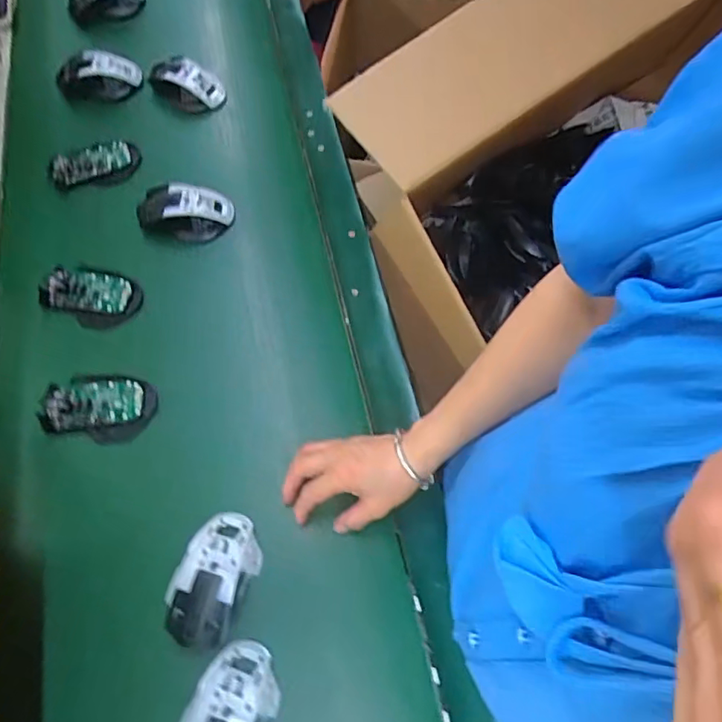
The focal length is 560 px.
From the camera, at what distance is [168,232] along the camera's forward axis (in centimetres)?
69.1

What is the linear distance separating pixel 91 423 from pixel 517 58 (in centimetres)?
93.3

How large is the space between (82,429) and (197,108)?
18.86 inches

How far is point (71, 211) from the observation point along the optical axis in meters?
0.70

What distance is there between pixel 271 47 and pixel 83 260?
0.46 m

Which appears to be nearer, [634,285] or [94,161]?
[634,285]

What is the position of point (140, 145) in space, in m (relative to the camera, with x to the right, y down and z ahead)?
(-0.308, -0.301, 0.785)

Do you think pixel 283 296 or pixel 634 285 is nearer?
pixel 634 285

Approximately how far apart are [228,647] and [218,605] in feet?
0.13

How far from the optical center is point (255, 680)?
18.68 inches

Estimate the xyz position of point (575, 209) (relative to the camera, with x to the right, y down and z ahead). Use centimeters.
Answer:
(9.8, -6.9, 25.7)

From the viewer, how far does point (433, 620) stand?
1.685 feet

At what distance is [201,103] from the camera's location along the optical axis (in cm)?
79.0

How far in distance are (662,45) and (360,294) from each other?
518mm

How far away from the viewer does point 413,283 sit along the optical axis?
706 mm

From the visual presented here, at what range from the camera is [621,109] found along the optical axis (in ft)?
2.70

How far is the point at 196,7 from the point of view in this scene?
1.18 metres

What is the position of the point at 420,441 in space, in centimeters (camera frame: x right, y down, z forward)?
(5.2, 7.0, 49.3)

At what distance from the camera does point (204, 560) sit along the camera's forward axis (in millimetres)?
504

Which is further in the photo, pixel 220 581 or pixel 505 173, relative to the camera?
pixel 505 173

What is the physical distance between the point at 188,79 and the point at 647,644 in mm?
830

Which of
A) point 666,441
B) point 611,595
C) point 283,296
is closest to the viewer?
point 666,441

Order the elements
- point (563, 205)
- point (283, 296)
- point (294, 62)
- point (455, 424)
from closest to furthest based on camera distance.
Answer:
point (563, 205)
point (455, 424)
point (283, 296)
point (294, 62)
